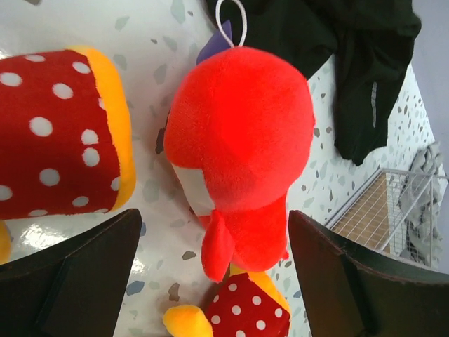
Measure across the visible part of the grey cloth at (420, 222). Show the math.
Actual span ≈ 26.5 cm
Endpoints: (420, 262), (421, 151)
Span in the image = √((421 - 420)² + (262 - 151)²) = 111 px
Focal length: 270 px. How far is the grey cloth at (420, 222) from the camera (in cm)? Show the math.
Depth = focal length · actual span / span in the image = 270 · 26.5 / 111 = 64.5 cm
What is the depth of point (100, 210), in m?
0.150
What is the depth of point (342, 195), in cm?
42.2
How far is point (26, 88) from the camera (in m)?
0.113
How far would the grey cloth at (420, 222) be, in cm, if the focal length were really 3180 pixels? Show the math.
Depth = focal length · actual span / span in the image = 3180 · 26.5 / 111 = 759.2 cm
